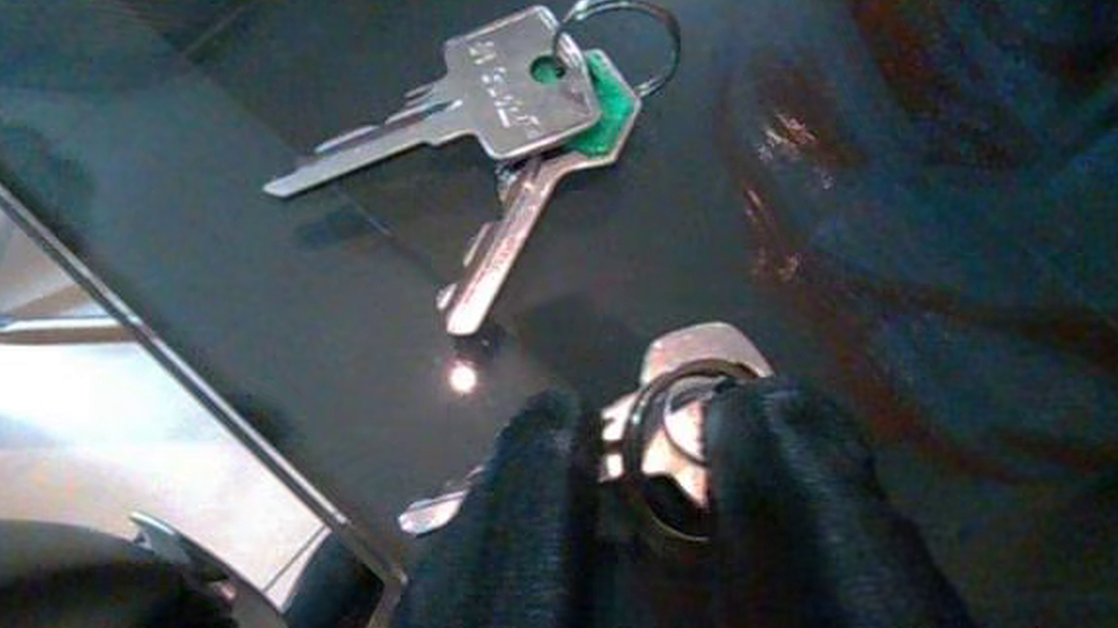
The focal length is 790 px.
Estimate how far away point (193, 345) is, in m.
0.117
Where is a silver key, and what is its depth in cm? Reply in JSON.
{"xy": [490, 98], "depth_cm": 11.8}
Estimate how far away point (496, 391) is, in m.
0.113
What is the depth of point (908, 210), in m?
0.121
